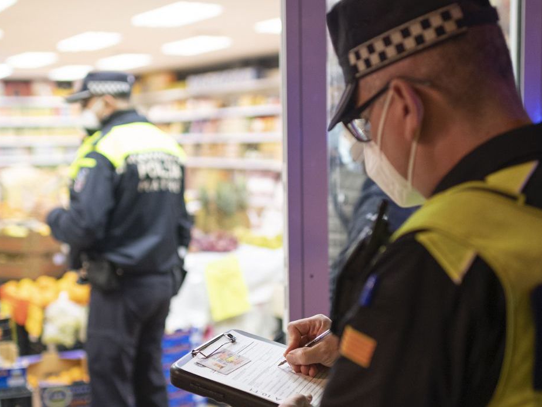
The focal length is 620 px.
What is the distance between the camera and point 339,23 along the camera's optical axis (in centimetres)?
98

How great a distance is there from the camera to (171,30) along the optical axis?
21.9ft

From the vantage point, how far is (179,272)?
323cm

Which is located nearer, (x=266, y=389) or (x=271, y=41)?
(x=266, y=389)

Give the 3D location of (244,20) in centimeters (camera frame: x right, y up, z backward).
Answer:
(-27, 186, -627)

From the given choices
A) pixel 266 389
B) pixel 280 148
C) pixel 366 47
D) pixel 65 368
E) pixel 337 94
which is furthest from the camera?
pixel 280 148

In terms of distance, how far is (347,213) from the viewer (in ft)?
6.84

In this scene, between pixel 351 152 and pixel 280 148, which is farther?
pixel 280 148

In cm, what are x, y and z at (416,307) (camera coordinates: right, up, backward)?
(17, -12, -72)

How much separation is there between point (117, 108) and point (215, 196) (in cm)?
255

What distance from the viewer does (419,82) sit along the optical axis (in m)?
0.85

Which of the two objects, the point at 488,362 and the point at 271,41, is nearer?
the point at 488,362

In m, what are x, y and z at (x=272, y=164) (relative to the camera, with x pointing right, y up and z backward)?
(0.02, 0.47, -7.44)

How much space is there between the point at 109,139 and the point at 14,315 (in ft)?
4.83

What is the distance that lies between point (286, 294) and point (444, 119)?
118 cm

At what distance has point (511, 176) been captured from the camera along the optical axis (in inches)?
30.4

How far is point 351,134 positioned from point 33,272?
357 cm

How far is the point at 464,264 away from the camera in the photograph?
0.70 meters

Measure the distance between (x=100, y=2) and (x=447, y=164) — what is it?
5091 millimetres

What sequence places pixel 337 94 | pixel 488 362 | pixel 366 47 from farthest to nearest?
pixel 337 94, pixel 366 47, pixel 488 362

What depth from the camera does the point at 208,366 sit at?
114 cm

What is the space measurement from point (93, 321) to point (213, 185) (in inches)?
213

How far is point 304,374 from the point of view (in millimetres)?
1139
